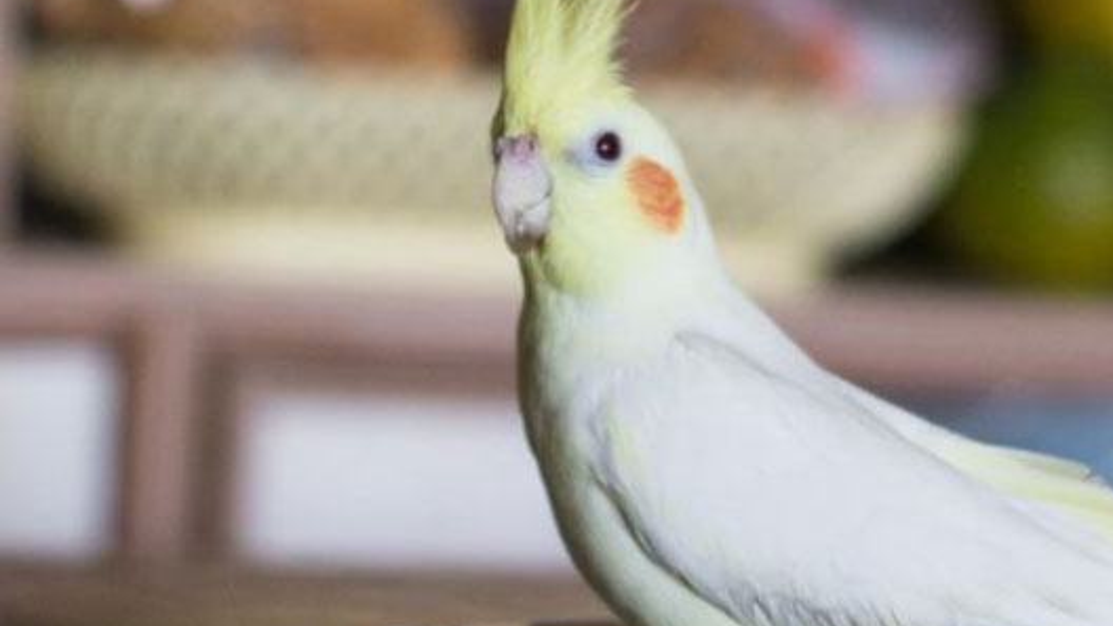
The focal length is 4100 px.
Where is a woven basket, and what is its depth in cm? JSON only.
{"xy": [435, 165], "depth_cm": 119.4}
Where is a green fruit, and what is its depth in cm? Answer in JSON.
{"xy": [1065, 184], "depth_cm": 131.3}
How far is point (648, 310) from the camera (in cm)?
56.5
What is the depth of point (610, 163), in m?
0.564
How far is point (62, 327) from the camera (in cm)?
120.7
